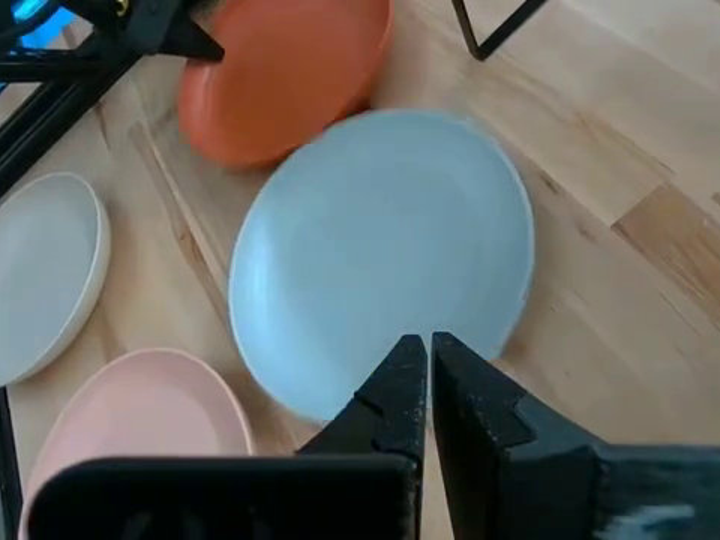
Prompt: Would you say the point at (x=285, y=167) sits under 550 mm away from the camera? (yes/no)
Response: yes

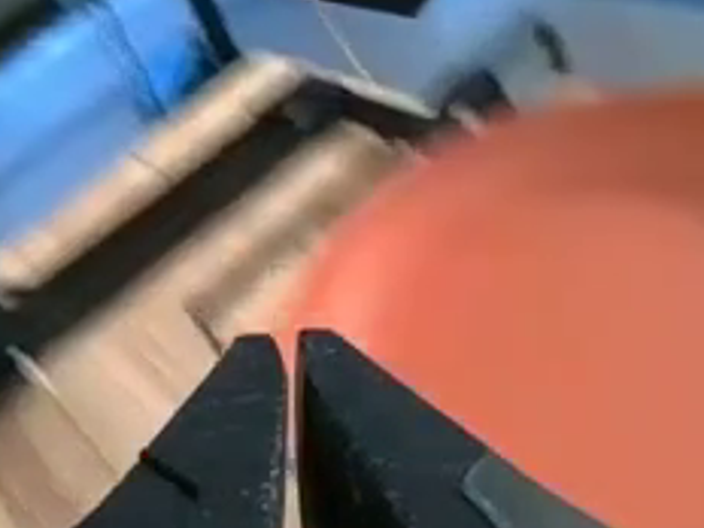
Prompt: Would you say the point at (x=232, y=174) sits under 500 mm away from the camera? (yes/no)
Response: no

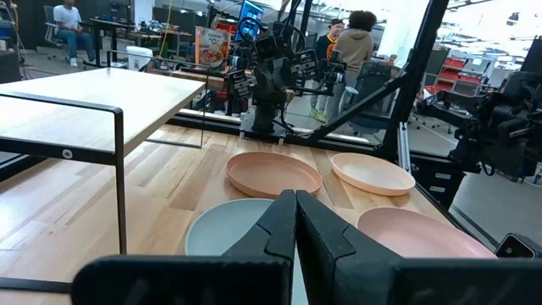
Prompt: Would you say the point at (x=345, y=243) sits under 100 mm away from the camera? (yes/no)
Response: yes

